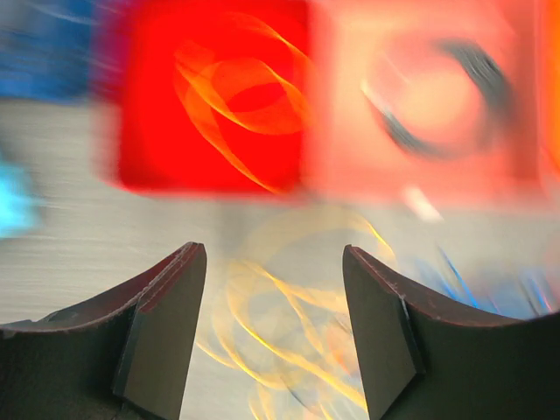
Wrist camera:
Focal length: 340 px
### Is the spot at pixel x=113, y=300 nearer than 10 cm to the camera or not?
yep

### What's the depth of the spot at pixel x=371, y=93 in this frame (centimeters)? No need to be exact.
I'd estimate 34 cm.

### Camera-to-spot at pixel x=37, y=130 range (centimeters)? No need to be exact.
That's 37 cm.

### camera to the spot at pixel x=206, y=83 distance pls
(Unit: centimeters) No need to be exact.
Roughly 36 cm from the viewpoint.

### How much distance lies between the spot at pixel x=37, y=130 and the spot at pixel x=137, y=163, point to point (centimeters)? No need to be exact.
About 13 cm apart.

